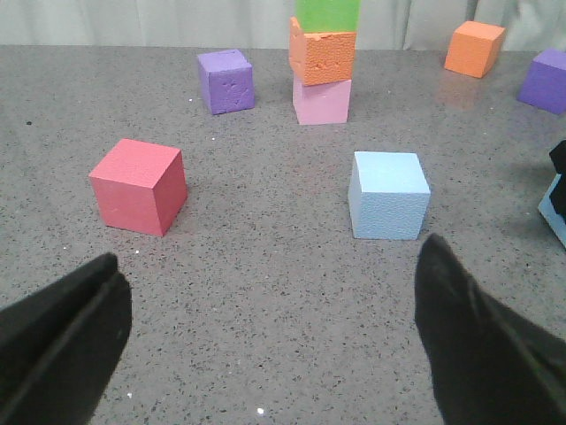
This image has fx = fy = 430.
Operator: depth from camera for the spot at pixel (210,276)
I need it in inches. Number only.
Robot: 14.7
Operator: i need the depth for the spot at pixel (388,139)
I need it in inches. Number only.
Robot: 21.3
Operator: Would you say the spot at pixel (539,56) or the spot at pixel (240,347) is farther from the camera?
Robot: spot at pixel (539,56)
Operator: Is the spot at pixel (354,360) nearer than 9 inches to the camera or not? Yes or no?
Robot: no
